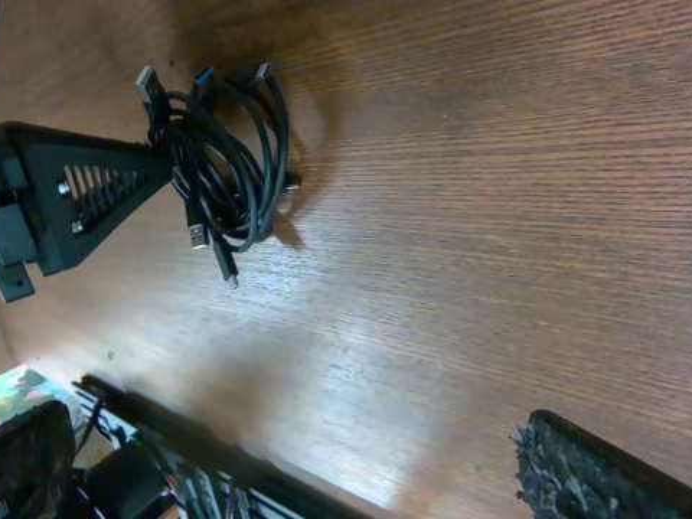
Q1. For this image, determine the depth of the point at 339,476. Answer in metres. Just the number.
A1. 0.329

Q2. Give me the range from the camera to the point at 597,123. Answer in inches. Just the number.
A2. 6.5

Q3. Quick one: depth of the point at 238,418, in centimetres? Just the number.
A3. 38.4

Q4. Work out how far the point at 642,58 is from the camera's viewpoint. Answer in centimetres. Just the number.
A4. 15.1

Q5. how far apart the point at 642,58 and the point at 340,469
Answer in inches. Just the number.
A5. 11.2

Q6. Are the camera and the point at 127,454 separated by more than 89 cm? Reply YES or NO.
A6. NO.

